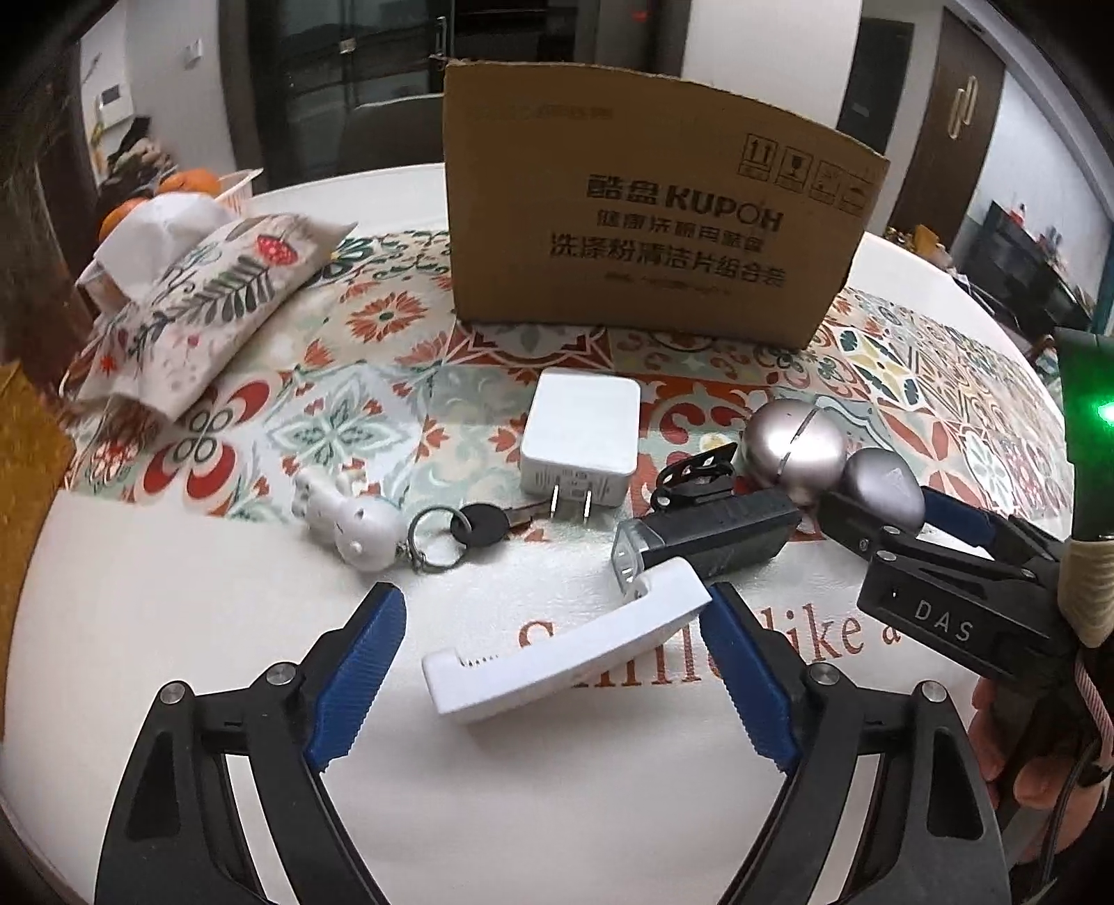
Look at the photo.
Q1. In the picture, is the floral tissue pouch further left or further right than the white charger?
A1. left

Q2. If you use the small white figurine as a reference, is the black clip on the left or the right in the photo?
A2. right

Q3. Direction check: does moving the tall cardboard box at pixel (647, 230) to the floral tissue pouch mean going left or right in the image?
A3. left

Q4. So if the white plastic holder at pixel (563, 651) were to go to where the small white figurine at pixel (348, 525) is, what's that move in the camera's left/right, up/down and forward/back? Answer in meters.
A4. 0.071 m left, then 0.026 m up, then 0.034 m forward

Q5. Which direction on screen, down or up, brings the floral tissue pouch to the black clip?
A5. down

